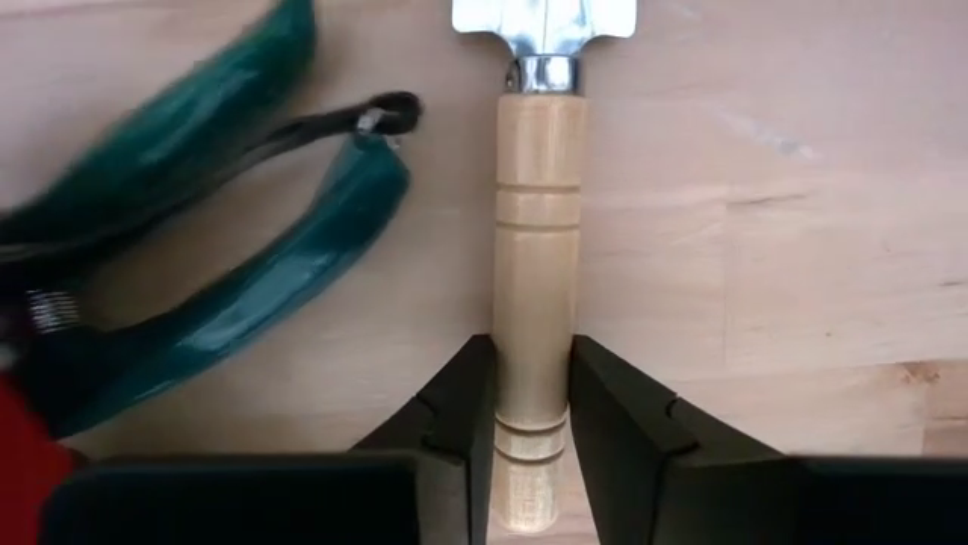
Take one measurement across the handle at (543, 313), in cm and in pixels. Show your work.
Physical size ~ 1.6 cm
Edges: (493, 312), (573, 314)
Size in pixels = sqrt((573 - 493)**2 + (314 - 312)**2) = 80 px
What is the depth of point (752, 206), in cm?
10.7
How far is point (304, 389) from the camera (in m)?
0.120
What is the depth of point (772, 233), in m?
0.108
